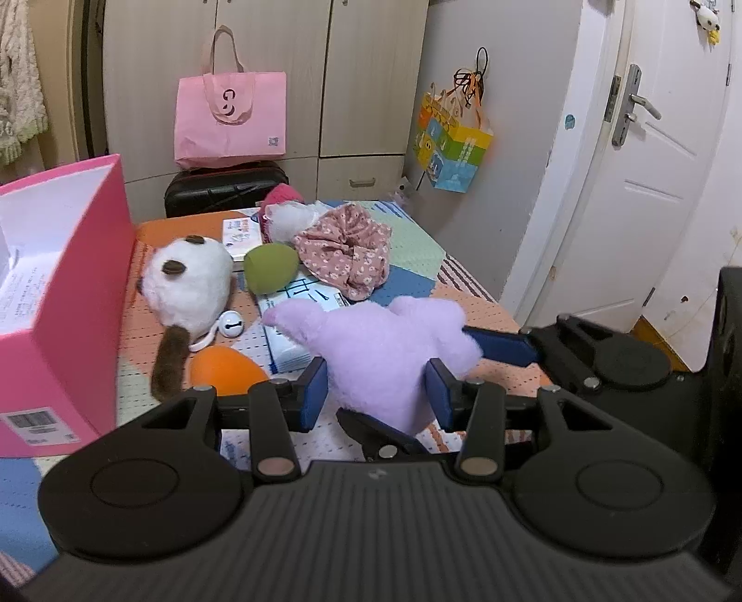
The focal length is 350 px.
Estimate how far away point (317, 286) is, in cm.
28.8
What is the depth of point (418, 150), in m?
0.990
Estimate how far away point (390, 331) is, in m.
0.163
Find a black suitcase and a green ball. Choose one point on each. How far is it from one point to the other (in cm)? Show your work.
Black suitcase: at (222, 188), depth ≈ 82.2 cm
Green ball: at (271, 266), depth ≈ 26.7 cm
Offset across the image ≈ 39.7 cm
Depth offset = 82.2 - 26.7 = 55.5 cm
Straight-line distance = sqrt(offset across the image^2 + depth offset^2) = sqrt(39.7^2 + 55.5^2) = 68.2 cm
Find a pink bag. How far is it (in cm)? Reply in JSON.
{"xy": [230, 117], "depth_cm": 79.9}
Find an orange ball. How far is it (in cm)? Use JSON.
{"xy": [226, 370], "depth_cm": 19.4}
